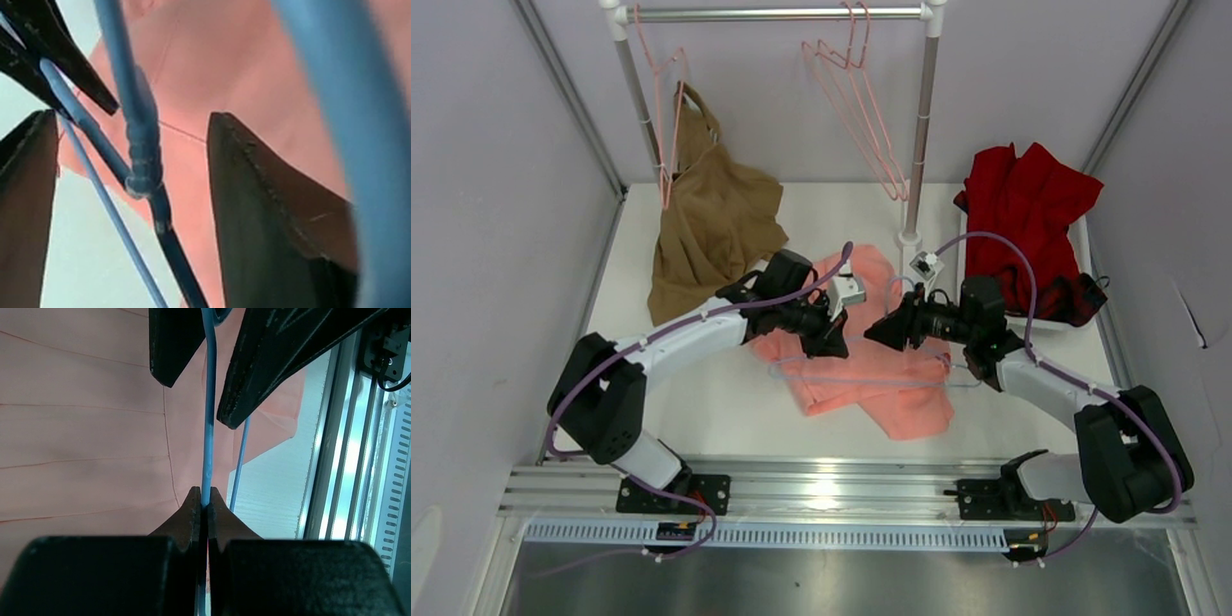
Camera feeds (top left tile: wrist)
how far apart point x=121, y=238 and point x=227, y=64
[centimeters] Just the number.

11.6

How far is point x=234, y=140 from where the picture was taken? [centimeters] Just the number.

12.8

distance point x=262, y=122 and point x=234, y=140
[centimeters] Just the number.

16.7

